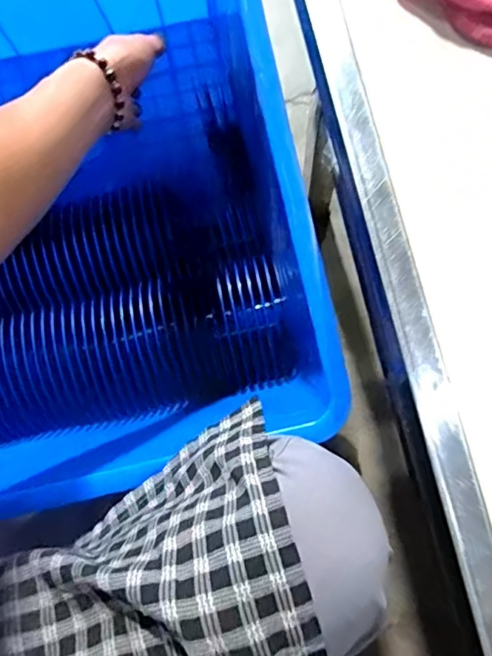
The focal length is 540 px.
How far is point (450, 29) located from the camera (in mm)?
388

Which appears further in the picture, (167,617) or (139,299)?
(139,299)

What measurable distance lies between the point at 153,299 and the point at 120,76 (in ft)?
0.909

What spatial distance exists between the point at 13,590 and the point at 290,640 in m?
0.175

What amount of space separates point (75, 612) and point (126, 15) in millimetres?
752

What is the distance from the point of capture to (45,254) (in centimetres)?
63.4

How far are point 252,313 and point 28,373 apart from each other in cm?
27.8

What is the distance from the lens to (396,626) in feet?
2.499

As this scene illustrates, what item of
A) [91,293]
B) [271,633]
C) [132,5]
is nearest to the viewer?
[271,633]

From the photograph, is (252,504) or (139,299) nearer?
(252,504)

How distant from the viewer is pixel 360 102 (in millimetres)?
383

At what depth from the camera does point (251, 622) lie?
0.269m

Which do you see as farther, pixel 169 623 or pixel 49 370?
pixel 49 370

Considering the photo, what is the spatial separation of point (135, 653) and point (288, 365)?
43.0 centimetres

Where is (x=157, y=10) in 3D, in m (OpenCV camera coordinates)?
(-0.126, -0.454, 0.751)

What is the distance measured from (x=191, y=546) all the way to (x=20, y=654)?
0.122 metres

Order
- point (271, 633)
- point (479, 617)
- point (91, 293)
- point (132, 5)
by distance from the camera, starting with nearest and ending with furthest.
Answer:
1. point (271, 633)
2. point (479, 617)
3. point (91, 293)
4. point (132, 5)

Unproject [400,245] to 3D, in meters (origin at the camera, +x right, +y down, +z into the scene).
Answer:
(0.105, -0.056, 0.358)

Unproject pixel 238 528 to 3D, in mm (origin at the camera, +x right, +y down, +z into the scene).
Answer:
(-4, 105, 286)

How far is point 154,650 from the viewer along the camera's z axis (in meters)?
0.291

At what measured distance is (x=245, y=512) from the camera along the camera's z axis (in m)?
0.290

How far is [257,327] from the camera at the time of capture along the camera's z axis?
2.235 feet

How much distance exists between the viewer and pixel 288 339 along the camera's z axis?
68.3 cm
